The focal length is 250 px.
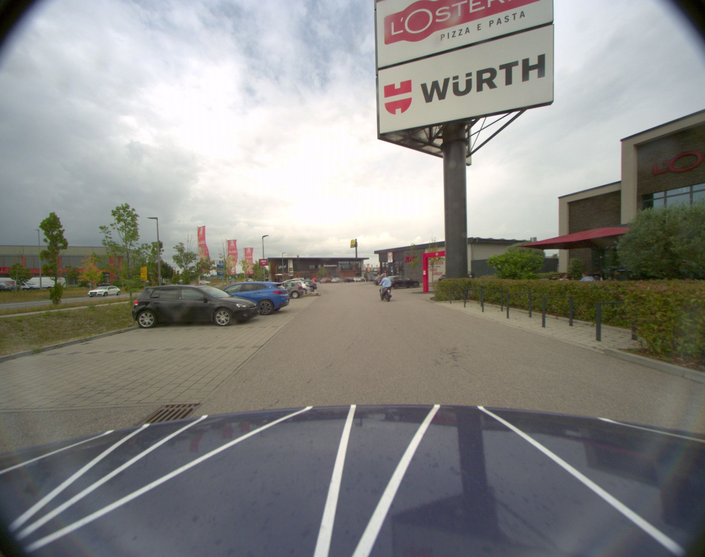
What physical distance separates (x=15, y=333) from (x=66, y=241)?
1089 cm

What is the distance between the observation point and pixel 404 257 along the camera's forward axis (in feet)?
142

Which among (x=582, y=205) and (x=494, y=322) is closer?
(x=494, y=322)

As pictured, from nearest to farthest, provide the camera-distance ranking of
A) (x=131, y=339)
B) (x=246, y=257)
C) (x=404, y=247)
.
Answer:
(x=131, y=339) → (x=246, y=257) → (x=404, y=247)

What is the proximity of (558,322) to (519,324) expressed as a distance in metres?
1.14

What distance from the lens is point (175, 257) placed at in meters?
18.0

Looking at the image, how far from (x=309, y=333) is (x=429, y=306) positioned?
7065mm

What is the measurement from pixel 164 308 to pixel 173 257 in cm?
1163

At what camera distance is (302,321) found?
9.99 m

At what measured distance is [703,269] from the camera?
485 cm

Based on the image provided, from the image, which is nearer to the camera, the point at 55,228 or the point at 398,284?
the point at 55,228

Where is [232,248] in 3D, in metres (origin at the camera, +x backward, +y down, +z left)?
(-28.66, -3.80, 14.10)

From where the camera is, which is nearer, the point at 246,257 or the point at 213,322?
the point at 213,322

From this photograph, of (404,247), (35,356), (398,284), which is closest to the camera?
(35,356)

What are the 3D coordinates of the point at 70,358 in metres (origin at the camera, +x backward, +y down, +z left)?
(-5.68, 1.77, 6.50)

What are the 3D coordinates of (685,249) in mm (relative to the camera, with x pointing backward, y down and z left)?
(-5138, -652, -6877)

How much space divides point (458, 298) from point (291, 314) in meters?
8.53

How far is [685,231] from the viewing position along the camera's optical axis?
5.08 meters

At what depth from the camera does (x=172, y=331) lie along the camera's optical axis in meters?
8.49

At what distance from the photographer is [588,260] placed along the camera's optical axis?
17.8m

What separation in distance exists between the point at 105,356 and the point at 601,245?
63.4ft

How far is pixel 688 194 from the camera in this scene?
1367 cm

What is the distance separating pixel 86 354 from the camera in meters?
6.06
